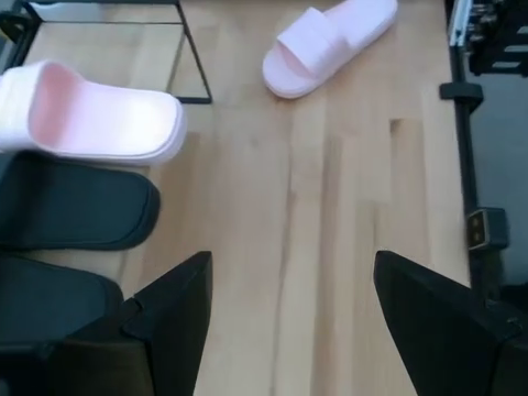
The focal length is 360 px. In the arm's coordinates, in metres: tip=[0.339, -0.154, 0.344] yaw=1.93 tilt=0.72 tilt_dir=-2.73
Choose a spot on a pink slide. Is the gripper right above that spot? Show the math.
Pink slide: pixel (42, 110)
Going straight down, the gripper lands at: (285, 322)
Offset right in the picture ≈ -0.237 m
Offset up in the picture ≈ 0.191 m
Picture right, in the arm's axes = (cos(yaw), sin(yaw)) = (cos(1.93), sin(1.93)) = (-0.352, 0.936)
Picture up, in the arm's axes = (-sin(yaw), cos(yaw)) = (-0.936, -0.352)
Move = offset right × picture right + offset up × picture up = -0.237 × (-0.352, 0.936) + 0.191 × (-0.936, -0.352) = (-0.095, -0.289) m
Goal = tip + move = (0.339, -0.154) + (-0.095, -0.289) = (0.244, -0.443) m
Distance to move = √((-0.095)² + (-0.289)²) = 0.304 m
Lined up (within 0.02 m)? 0.304 ≥ 0.02, so no
